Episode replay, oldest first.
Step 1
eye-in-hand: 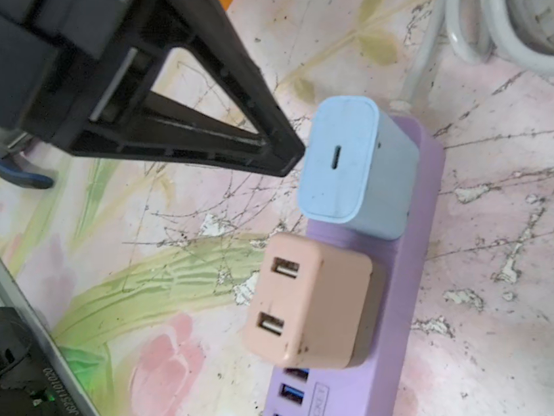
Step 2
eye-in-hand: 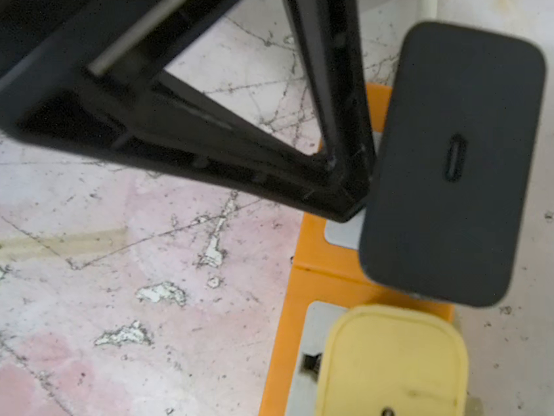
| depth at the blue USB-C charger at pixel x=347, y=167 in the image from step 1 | 0.149 m |
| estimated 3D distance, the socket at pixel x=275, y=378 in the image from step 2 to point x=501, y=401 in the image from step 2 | 0.078 m |
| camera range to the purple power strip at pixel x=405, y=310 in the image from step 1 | 0.191 m |
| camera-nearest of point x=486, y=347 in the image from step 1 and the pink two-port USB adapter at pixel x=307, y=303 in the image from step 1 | The pink two-port USB adapter at pixel x=307, y=303 in the image from step 1 |
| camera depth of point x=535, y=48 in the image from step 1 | 0.177 m |
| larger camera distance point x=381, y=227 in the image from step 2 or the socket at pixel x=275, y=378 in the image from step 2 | The socket at pixel x=275, y=378 in the image from step 2 |
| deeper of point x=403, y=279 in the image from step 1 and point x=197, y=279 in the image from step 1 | Point x=197, y=279 in the image from step 1 |
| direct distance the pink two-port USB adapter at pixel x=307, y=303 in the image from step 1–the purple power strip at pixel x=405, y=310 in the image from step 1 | 0.067 m |
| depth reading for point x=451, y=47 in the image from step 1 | 0.202 m |
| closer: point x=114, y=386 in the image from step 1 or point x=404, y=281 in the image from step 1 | Point x=404, y=281 in the image from step 1 |
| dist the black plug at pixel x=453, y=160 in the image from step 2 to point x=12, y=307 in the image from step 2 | 0.175 m |
